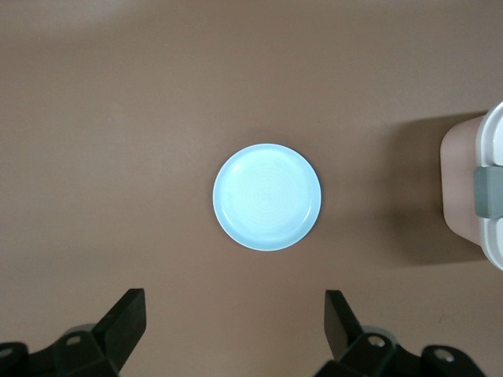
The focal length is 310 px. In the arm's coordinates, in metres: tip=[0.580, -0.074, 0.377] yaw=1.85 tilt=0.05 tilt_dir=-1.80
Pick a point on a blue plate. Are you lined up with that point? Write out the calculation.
Blue plate: at (267, 196)
Where the gripper would land: (257, 213)
Gap right in the image ~ 0.019 m
Gap up in the image ~ 0.029 m
Image right, in the arm's axes = (cos(yaw), sin(yaw)) = (cos(1.85), sin(1.85)) = (-0.276, 0.961)
Image up, in the arm's axes = (-sin(yaw), cos(yaw)) = (-0.961, -0.276)
Move = gap right * image right + gap up * image up = 0.019 * (-0.276, 0.961) + 0.029 * (-0.961, -0.276) = (-0.033, 0.010) m
Goal = tip + move = (0.580, -0.074) + (-0.033, 0.010) = (0.547, -0.064) m
Length of the move = sqrt((-0.033)**2 + 0.010**2) = 0.034 m
Lined up (within 0.02 m)? 0.034 >= 0.02, so no
